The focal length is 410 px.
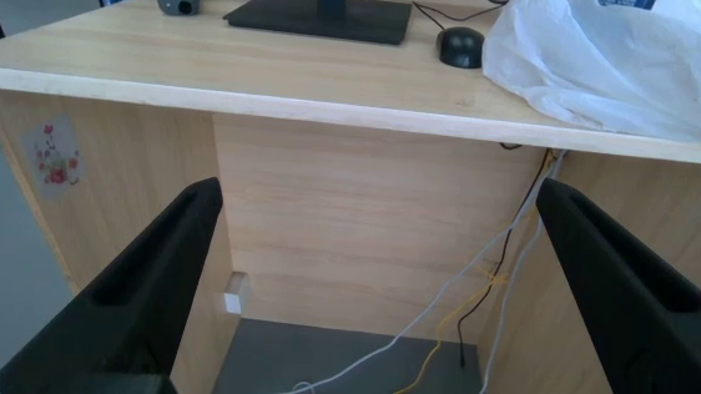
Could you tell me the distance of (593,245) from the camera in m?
0.102

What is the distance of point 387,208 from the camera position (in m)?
0.977

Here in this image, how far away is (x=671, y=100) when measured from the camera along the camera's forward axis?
0.931 feet

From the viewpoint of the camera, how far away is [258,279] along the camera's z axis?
116.6 cm

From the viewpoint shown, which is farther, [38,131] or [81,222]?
[81,222]

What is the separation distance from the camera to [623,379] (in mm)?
89

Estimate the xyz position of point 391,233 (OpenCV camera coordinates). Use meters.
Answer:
(0.102, 0.095, 1.019)

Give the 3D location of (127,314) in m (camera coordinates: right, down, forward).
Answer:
(-0.043, 0.023, 0.077)

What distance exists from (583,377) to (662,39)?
2.005 ft

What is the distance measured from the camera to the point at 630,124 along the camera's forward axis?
0.314 m

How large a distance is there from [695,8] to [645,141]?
0.801ft

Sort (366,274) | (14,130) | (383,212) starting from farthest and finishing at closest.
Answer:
(366,274) → (383,212) → (14,130)

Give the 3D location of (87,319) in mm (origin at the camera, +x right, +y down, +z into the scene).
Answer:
(-49, 23, 75)

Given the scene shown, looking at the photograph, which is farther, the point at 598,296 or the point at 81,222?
the point at 81,222

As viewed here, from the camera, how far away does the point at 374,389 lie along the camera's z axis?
3.608ft

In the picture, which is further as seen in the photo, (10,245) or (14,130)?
(10,245)

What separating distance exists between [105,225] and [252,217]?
0.463 metres

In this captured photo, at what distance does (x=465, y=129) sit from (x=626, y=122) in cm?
12.3

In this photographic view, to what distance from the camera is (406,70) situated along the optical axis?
0.420 metres

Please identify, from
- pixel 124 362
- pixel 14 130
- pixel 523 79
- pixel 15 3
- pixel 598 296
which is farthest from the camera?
pixel 15 3

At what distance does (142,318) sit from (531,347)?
95.4 centimetres

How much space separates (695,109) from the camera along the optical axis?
0.886ft

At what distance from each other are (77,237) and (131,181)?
126 millimetres
